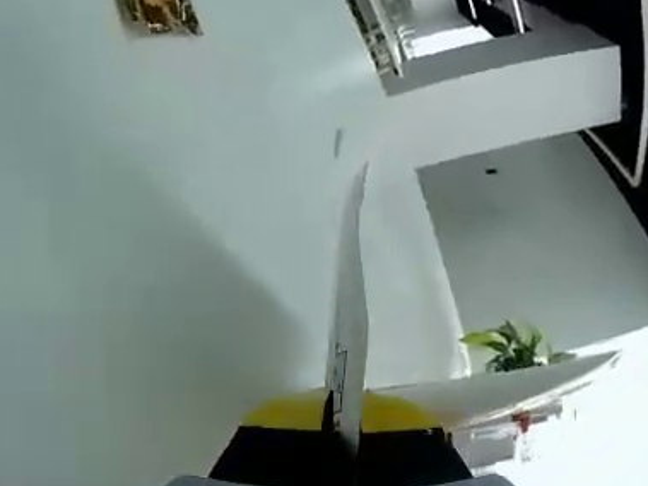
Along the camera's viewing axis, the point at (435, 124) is 2.45 meters out.
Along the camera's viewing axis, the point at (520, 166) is 3.02 meters out.
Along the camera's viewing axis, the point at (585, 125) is 2.20 meters out.
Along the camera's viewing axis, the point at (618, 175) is 2.48 meters out.
